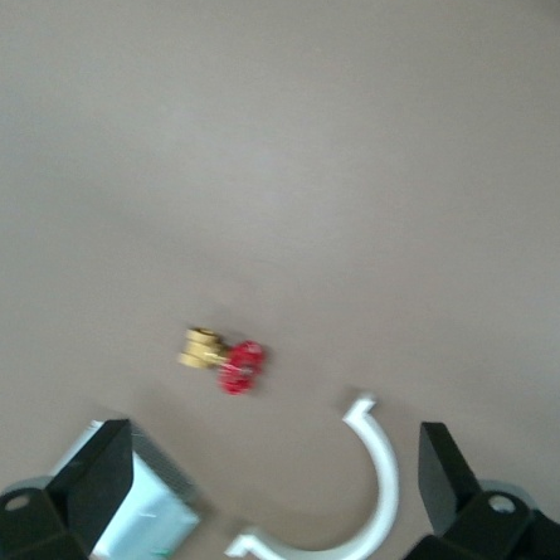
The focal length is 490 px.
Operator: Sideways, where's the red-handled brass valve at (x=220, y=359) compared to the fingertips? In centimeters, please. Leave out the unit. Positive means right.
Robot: -7.0
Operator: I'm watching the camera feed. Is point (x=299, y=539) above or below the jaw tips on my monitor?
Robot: below
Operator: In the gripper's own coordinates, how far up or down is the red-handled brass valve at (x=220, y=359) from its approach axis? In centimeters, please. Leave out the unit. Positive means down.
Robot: 5.3
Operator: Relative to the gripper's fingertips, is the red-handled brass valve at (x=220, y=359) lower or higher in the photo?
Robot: higher
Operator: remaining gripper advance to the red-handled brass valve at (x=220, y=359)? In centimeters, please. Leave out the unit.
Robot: 28.9
